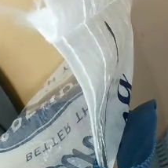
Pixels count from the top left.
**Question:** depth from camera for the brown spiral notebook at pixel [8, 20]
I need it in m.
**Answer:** 0.351 meters

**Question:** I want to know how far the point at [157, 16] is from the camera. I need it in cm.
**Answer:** 34.2 centimeters

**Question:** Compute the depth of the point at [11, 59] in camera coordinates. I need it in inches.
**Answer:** 14.4 inches

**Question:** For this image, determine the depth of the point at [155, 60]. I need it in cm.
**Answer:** 35.5 centimeters

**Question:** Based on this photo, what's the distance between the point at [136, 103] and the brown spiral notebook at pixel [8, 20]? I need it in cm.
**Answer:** 19.5 centimeters

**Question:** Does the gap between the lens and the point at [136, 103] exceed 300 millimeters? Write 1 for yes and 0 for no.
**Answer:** 1

